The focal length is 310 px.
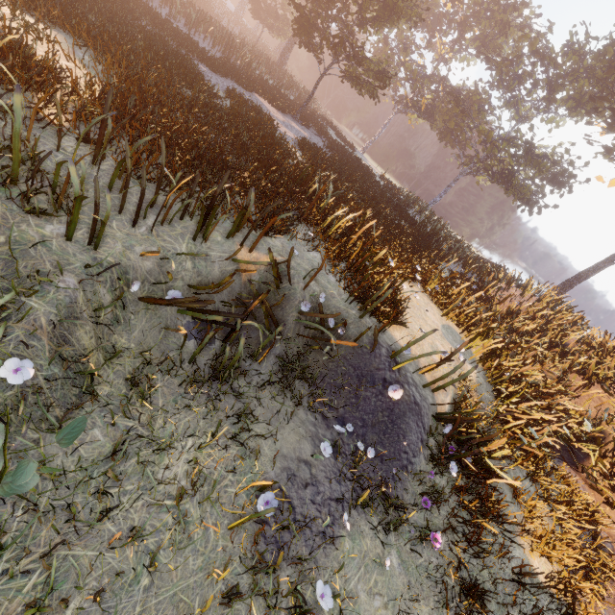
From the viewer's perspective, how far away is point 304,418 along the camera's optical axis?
5.35m

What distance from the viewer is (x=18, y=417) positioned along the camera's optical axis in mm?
2893

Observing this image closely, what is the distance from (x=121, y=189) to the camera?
15.3ft

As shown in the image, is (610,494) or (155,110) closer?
(155,110)

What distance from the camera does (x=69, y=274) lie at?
330 cm

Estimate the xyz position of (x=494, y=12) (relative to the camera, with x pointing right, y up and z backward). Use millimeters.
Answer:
(18643, 29474, -30672)

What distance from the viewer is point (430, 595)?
4523mm

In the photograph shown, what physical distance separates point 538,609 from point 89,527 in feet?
22.8

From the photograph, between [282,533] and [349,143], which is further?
[349,143]

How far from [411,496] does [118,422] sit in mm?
4856

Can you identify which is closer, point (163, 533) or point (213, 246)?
point (163, 533)

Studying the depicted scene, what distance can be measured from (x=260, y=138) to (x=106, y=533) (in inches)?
434

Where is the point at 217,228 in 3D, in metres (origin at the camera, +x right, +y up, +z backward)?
(-1.66, 1.47, -5.69)

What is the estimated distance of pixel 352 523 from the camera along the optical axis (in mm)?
4527

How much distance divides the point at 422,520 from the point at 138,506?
452 centimetres

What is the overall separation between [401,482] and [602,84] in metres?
32.7

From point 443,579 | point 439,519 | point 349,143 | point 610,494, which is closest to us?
point 443,579

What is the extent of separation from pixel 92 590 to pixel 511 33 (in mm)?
45508

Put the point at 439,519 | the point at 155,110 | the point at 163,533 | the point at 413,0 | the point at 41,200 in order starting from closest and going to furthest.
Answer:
1. the point at 163,533
2. the point at 41,200
3. the point at 439,519
4. the point at 155,110
5. the point at 413,0

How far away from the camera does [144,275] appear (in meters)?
4.32

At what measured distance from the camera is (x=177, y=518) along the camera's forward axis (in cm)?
334

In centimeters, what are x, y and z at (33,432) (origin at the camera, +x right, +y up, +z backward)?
(-268, -123, -301)

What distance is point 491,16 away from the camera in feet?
98.9
